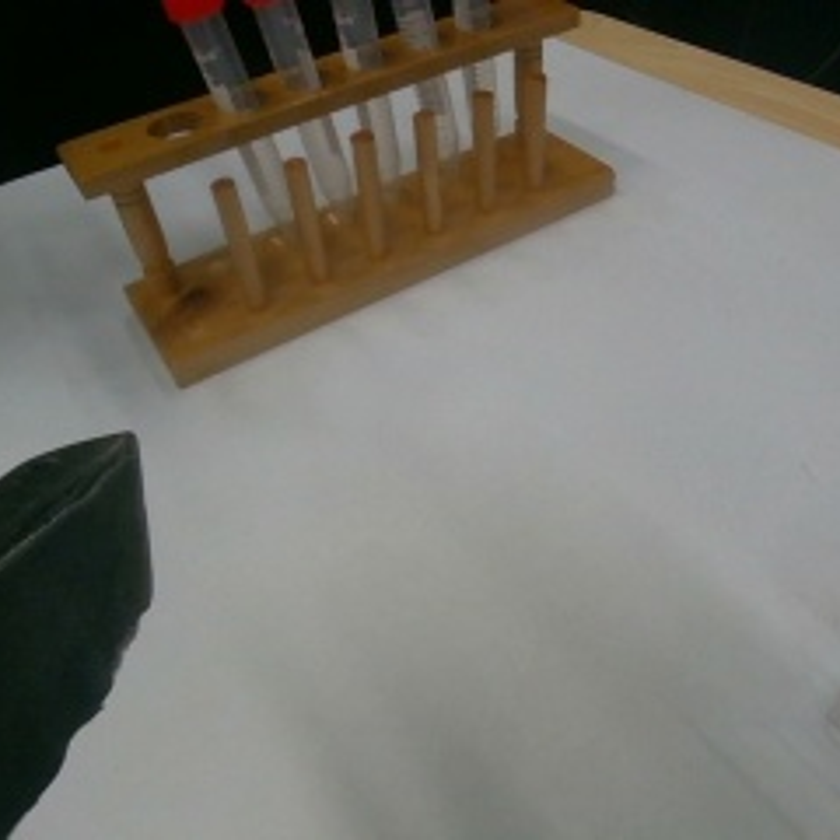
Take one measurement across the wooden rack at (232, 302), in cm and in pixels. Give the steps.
Actual span ~ 19.3 cm
Edges: (139, 258), (542, 79)
Apparent span = sqrt((542 - 139)**2 + (258 - 79)**2) = 441 px
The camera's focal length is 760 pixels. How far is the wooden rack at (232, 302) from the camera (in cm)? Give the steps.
Depth = focal length * actual span / apparent span = 760 * 19.3 / 441 = 33.3 cm
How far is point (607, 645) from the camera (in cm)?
22.8
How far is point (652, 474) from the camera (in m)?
0.27
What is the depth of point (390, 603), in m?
0.24
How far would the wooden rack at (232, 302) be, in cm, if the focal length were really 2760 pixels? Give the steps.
Depth = focal length * actual span / apparent span = 2760 * 19.3 / 441 = 120.8 cm
